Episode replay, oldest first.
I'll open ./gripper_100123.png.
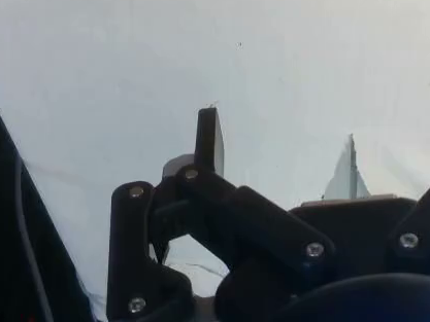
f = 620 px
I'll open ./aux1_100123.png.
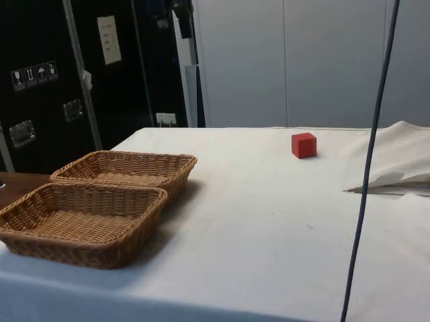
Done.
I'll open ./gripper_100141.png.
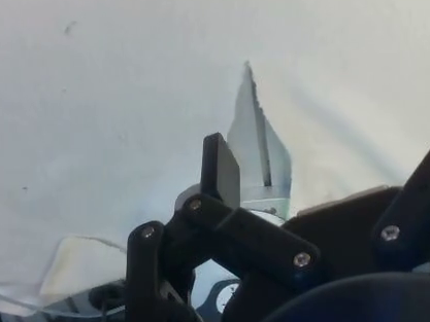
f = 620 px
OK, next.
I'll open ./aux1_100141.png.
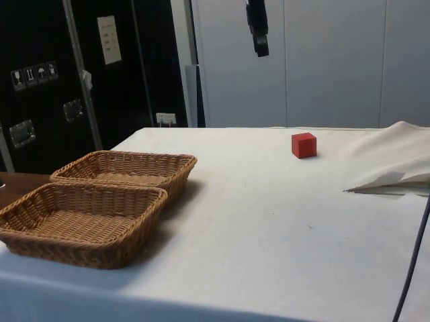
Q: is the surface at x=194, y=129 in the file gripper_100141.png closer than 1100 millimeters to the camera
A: Yes.
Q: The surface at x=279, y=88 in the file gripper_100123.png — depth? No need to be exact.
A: Approx. 641 millimeters.
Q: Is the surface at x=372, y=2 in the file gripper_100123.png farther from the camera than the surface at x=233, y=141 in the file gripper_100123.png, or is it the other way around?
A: The surface at x=233, y=141 in the file gripper_100123.png.
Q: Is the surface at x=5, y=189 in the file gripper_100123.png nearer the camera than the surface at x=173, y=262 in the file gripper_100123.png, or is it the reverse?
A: The surface at x=173, y=262 in the file gripper_100123.png.
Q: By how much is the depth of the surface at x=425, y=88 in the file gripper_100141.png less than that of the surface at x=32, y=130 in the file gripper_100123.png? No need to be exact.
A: 125 millimeters.
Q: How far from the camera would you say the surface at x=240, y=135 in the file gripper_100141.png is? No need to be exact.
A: Approx. 623 millimeters.
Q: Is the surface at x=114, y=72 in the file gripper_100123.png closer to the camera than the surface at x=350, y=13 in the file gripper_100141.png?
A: No.
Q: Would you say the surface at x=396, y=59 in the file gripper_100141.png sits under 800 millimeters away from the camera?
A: Yes.
